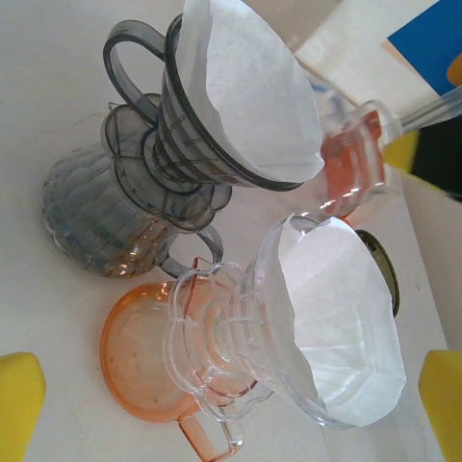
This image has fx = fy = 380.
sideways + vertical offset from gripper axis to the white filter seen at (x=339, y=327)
Shift 6.5 centimetres to the right and 7.5 centimetres down.

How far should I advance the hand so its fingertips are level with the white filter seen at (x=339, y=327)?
I'd say 10.6 centimetres.

